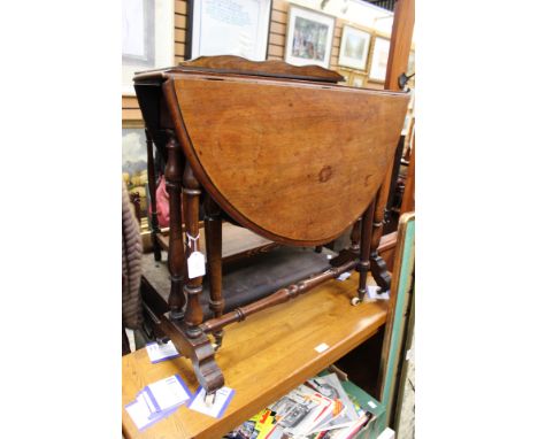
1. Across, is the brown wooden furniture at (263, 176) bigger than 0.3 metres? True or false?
true
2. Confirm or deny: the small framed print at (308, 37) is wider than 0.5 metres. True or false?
false
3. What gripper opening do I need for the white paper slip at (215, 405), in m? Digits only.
0.114
